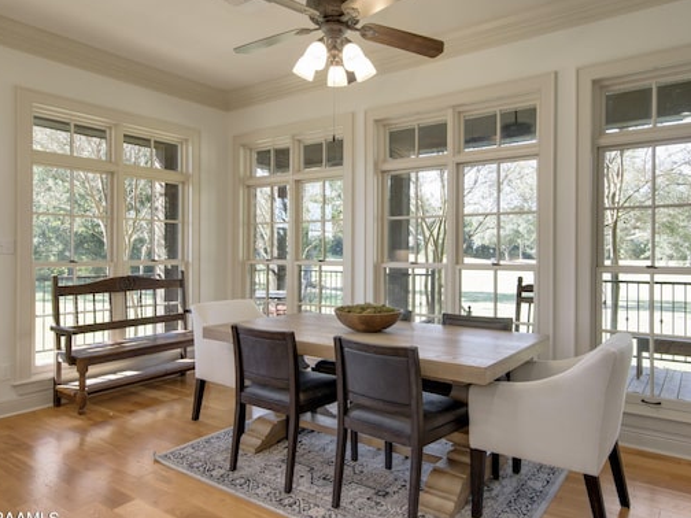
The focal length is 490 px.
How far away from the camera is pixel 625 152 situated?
3115 mm

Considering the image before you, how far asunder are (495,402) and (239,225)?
379cm

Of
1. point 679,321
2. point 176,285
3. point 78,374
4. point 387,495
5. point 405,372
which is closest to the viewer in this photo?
point 405,372

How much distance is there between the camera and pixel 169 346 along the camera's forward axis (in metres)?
4.18

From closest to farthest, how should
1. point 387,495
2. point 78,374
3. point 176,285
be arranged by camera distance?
1. point 387,495
2. point 78,374
3. point 176,285

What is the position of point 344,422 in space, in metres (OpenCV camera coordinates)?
(0.00, 0.76, 2.27)

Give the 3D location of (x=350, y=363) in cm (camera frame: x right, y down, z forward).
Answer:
(2, 47, 222)

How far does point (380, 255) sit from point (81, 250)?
2.52 meters

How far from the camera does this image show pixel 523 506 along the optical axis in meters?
2.29

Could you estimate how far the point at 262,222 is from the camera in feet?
17.1

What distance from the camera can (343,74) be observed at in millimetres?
2669

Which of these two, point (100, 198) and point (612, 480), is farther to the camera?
point (100, 198)

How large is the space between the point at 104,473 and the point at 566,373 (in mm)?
2448

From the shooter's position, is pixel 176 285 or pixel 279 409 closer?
pixel 279 409

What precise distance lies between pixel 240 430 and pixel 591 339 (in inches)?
90.2

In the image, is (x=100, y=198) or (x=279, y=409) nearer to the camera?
(x=279, y=409)

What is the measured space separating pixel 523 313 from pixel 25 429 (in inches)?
140

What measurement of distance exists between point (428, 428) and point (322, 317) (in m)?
1.50

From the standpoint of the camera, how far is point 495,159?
362cm

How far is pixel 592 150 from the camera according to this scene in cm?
315

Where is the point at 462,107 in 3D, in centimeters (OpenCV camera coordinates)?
(91, -118, 374)

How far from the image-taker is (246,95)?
5111 millimetres

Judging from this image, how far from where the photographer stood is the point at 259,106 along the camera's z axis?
5053mm
